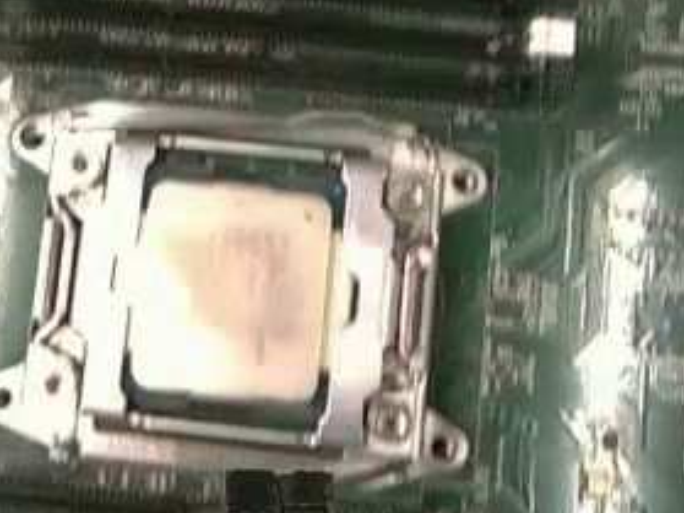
the point at (239, 381) depth estimate - 20.1 centimetres.
the green motherboard located at (668, 281) distance from lens - 21.8 centimetres.
depth reading for the point at (170, 398) - 20.5 centimetres.
the cpu cover located at (403, 200) z distance from camera - 20.7 centimetres.
camera-to-point at (172, 89) distance - 20.8 centimetres.
depth to the point at (609, 418) - 21.6 centimetres.
3D dist the point at (111, 465) to the cpu cover located at (403, 200) - 8.2 centimetres.
